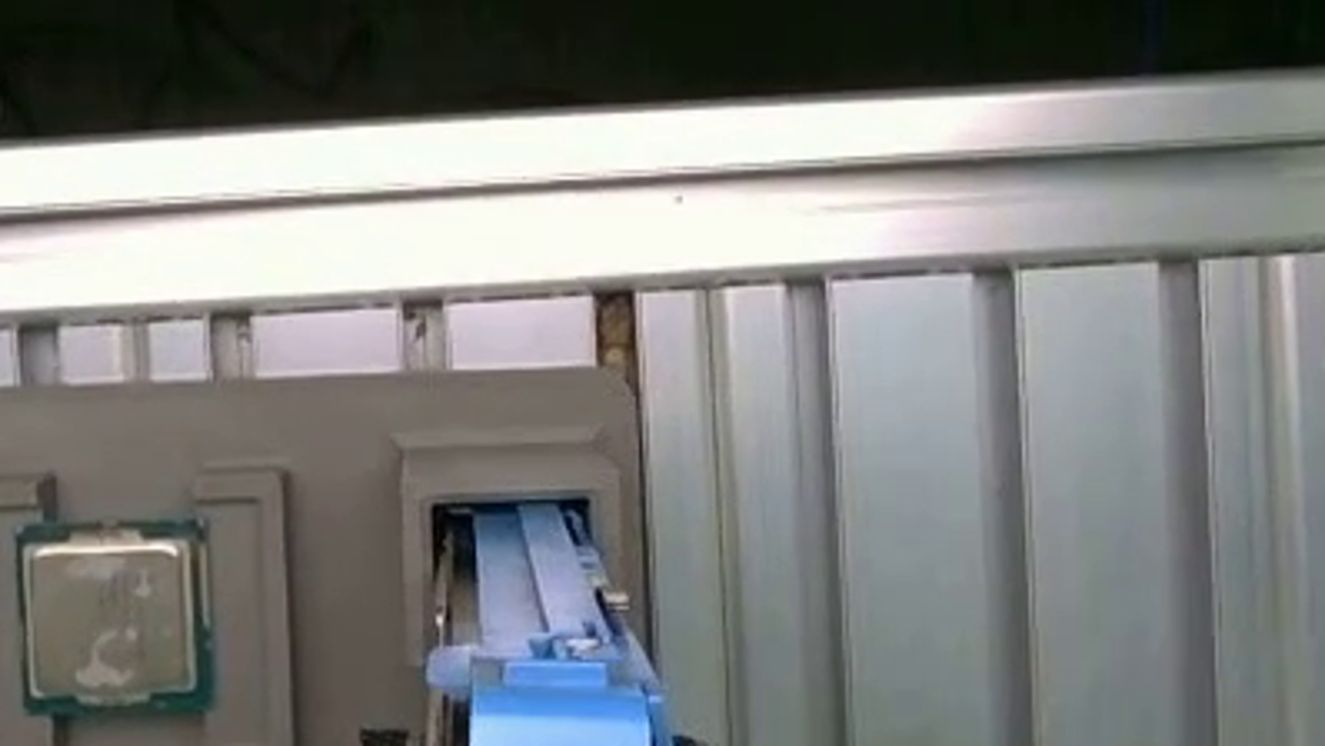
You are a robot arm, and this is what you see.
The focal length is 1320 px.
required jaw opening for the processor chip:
3.5 cm
